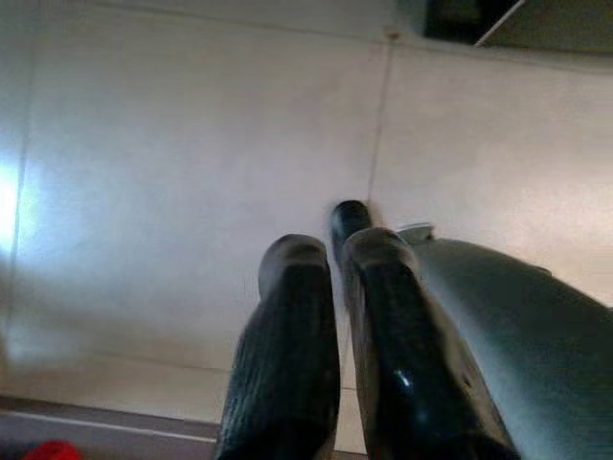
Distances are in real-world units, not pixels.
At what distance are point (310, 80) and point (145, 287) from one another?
430 millimetres

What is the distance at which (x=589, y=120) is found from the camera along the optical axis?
0.62 meters

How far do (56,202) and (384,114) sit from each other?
0.56m

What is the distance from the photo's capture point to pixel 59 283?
2.130ft

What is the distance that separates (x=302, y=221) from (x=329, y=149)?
0.405 ft

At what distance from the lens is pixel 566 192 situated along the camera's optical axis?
62.1 cm

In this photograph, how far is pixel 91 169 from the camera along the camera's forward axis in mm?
633

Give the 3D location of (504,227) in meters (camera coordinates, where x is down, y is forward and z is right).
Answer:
(-0.002, 0.623, 0.311)

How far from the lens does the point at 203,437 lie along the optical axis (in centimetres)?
65.9

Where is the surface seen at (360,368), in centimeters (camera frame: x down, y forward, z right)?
(2.5, 6.9, 0.9)

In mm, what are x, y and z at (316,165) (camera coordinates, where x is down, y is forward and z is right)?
(-100, 620, 10)

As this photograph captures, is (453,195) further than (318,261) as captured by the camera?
Yes

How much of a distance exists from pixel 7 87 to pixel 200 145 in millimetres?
325

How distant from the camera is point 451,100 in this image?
615 mm

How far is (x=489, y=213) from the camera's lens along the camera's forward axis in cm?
62.2

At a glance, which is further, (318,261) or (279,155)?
(279,155)

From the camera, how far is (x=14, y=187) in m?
0.64

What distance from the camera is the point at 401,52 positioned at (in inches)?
24.07

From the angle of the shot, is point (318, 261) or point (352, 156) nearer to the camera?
point (318, 261)

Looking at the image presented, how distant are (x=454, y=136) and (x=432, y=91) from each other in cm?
7.9

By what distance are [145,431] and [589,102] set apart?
910 millimetres
